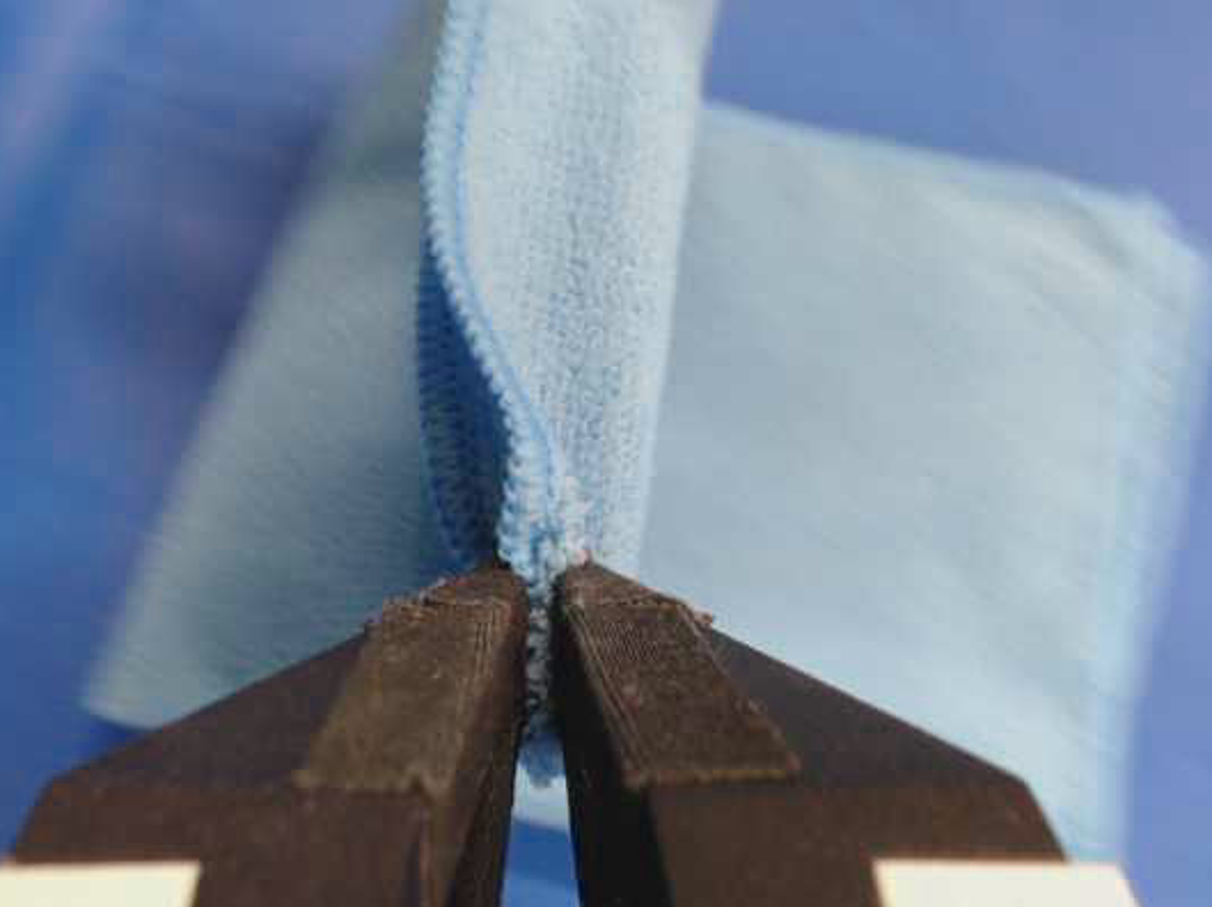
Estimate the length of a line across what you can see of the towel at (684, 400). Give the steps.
True size ≈ 17.5 cm
Edge pixels: (239, 339), (1185, 469)
Size in pixels = √((1185 - 239)² + (469 - 339)²) = 955 px
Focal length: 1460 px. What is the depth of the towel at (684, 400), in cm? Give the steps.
Depth = focal length · true size / size in pixels = 1460 · 17.5 / 955 = 26.8 cm
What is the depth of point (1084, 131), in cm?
29.6
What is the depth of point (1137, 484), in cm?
25.9
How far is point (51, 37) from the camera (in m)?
0.293
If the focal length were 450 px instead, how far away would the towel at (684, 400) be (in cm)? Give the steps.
Depth = focal length · true size / size in pixels = 450 · 17.5 / 955 = 8.2 cm
